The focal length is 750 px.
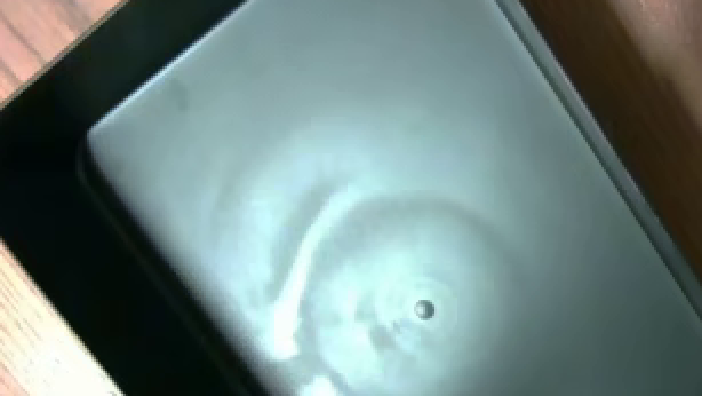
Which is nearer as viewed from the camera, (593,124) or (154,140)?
(593,124)

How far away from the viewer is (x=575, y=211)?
0.811 ft

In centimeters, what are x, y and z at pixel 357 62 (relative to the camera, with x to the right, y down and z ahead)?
(0.3, -4.6, 26.2)

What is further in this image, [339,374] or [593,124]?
[339,374]

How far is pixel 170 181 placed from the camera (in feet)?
0.971

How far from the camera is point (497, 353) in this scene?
0.267 metres

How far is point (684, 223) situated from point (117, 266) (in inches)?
8.23

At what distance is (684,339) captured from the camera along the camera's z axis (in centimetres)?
24.3

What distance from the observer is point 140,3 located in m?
0.243

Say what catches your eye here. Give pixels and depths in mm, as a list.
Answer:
- black tray [40,168]: 295 mm

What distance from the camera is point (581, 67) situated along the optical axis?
0.240 m

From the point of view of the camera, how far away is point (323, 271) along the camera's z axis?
11.15 inches

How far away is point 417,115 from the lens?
0.259 m

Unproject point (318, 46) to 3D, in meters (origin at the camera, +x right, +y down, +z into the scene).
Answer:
(-0.010, -0.052, 0.266)

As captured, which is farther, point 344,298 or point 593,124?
point 344,298

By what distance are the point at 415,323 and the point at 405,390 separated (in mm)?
28

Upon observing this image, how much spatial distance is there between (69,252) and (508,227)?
0.515ft

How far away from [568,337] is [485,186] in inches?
2.45
